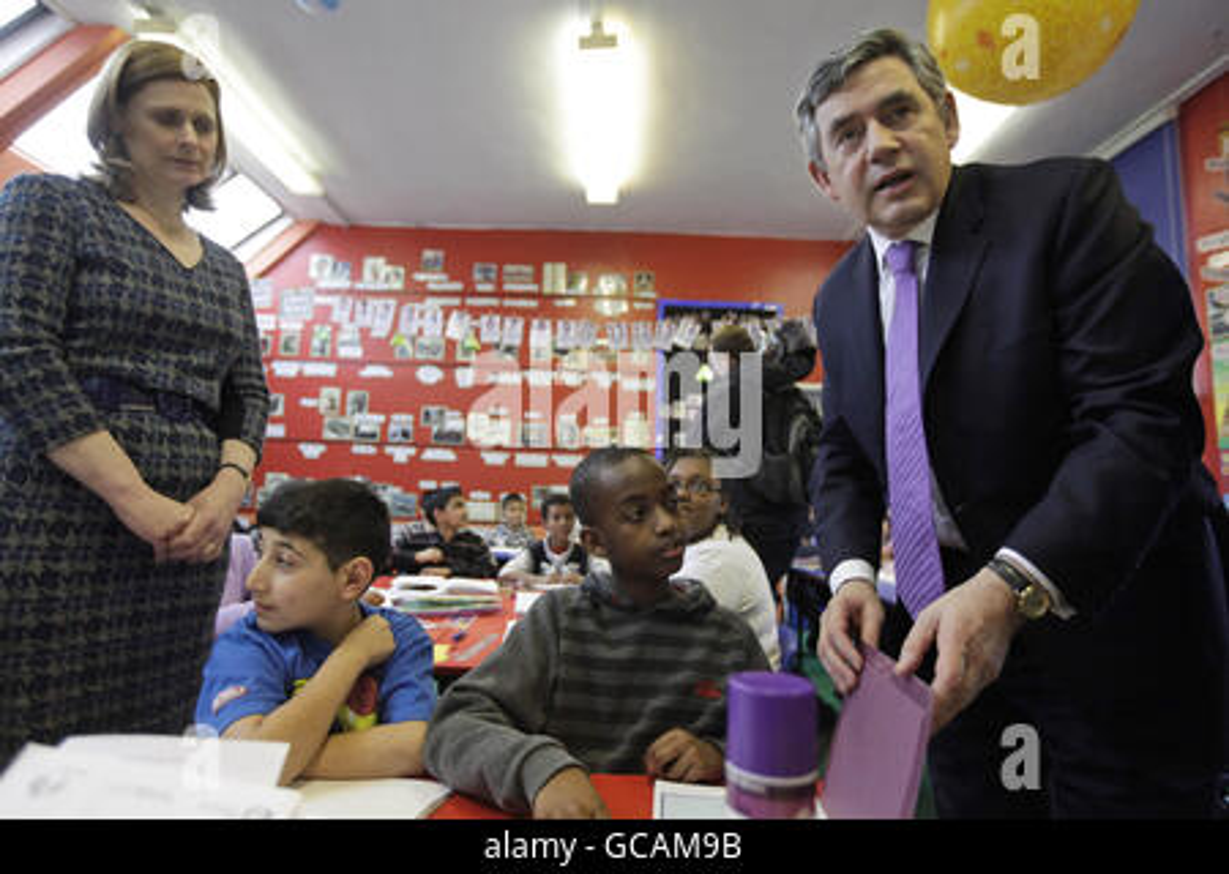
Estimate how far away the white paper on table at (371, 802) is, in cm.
63.9
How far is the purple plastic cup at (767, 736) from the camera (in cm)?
40.3
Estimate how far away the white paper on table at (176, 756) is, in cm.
48.5
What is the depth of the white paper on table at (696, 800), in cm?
59.5
